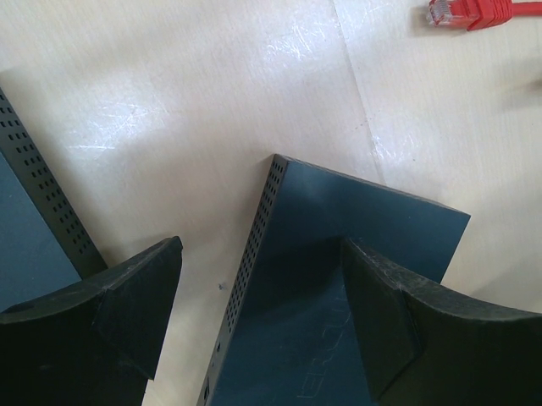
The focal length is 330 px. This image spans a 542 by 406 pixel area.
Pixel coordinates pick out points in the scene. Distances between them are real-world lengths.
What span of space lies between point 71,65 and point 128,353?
110 mm

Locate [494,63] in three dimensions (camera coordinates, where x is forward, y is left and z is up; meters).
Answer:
(0.167, -0.112, 0.073)

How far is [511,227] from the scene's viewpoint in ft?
0.658

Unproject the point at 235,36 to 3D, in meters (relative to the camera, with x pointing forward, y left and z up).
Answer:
(0.138, 0.016, 0.072)

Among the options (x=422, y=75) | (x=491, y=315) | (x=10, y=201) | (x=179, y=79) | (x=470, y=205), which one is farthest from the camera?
(x=470, y=205)

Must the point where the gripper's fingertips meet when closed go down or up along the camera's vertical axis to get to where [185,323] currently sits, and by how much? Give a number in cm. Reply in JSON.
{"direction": "down", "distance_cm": 4.4}

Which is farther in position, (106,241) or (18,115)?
(106,241)

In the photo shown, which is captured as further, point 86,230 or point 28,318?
point 86,230

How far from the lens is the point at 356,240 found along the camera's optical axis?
0.461ft

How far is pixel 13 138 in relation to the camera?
12.1cm

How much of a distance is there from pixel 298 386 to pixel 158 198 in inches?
4.51

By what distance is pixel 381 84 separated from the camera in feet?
0.517

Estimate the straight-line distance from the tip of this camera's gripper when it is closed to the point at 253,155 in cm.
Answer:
4.1

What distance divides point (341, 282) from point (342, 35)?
112 mm

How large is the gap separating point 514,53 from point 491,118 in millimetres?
33

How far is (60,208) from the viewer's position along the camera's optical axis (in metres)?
0.135

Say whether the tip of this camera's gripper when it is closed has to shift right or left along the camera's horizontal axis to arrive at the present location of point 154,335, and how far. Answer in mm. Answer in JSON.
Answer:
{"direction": "left", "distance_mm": 36}

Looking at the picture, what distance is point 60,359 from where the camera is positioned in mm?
65

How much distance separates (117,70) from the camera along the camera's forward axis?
133mm

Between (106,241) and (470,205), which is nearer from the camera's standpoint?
(106,241)

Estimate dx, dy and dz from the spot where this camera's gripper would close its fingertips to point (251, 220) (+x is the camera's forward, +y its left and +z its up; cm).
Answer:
(1.4, 0.5, 1.0)

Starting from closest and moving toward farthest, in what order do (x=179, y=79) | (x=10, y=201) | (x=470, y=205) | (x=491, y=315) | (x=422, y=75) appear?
1. (x=491, y=315)
2. (x=10, y=201)
3. (x=179, y=79)
4. (x=422, y=75)
5. (x=470, y=205)

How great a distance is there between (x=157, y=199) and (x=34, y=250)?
1.98 inches

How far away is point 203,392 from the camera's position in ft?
0.574

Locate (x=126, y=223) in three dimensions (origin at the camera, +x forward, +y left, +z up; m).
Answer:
(0.151, 0.067, -0.007)

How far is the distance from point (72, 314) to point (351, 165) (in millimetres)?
134

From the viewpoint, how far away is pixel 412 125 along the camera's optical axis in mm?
167
